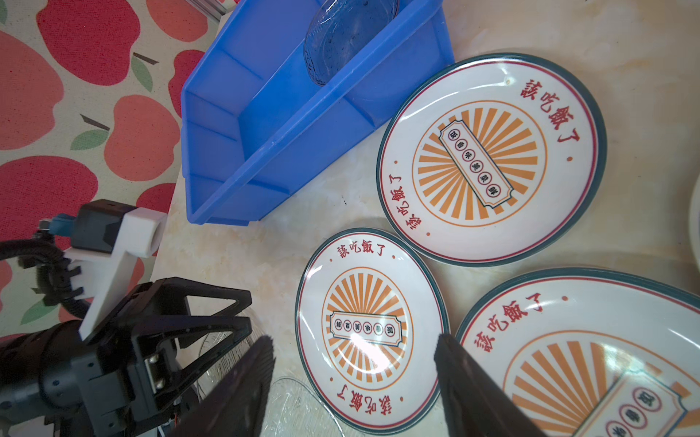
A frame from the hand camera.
Which of these is closer to the viewer: the point at (195, 59) or the point at (512, 206)? Return JSON.
Answer: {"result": "point at (512, 206)"}
does the point at (173, 108) exceed 200cm in distance from the camera
Return JSON.
Answer: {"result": false}
What's the depth of the point at (218, 19) in this frame in centimetres? Return JSON.
Answer: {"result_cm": 65.6}
What depth does the camera see the point at (131, 194) at in centimetres? Return JSON.
Answer: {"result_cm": 58.7}
Camera distance of the point at (537, 177) in centimetres? Return JSON.
Answer: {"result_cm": 19.7}
